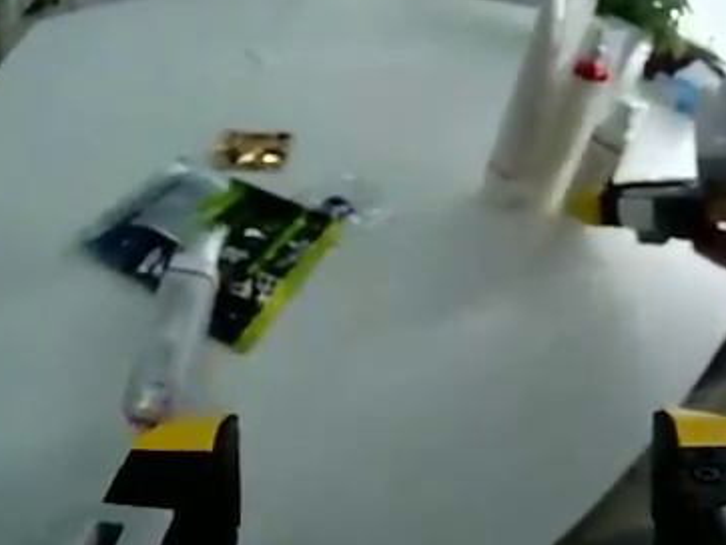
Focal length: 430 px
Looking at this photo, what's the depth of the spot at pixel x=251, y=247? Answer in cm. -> ~26.7 cm.
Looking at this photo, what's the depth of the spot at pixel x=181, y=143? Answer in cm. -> ~34.3 cm.
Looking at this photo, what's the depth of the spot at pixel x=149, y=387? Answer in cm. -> ~16.6 cm.
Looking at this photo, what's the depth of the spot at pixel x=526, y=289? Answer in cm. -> ~27.4 cm.
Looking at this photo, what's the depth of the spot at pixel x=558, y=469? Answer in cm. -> ~18.6 cm.
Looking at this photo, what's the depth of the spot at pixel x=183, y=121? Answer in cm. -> ~37.0 cm.
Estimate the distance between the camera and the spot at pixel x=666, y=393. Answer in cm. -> ~21.8 cm.
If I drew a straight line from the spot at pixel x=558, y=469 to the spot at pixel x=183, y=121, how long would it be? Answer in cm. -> ~41.2 cm.
